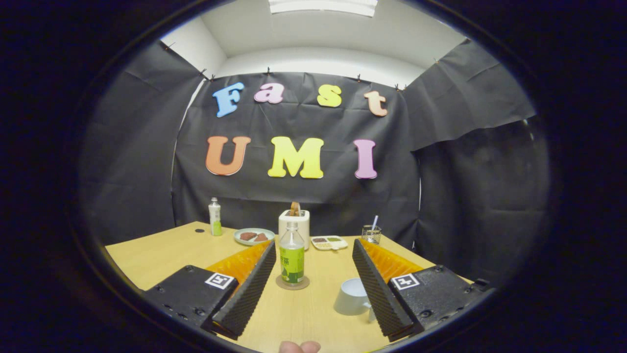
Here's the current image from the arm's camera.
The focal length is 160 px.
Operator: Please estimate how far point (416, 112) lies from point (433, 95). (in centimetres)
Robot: Best guess: 24.3 centimetres.
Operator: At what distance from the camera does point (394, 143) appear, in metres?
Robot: That's 1.002 metres.
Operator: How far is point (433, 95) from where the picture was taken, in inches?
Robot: Its depth is about 27.3 inches.
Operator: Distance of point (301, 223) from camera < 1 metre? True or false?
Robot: true
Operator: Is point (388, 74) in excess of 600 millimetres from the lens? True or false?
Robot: true
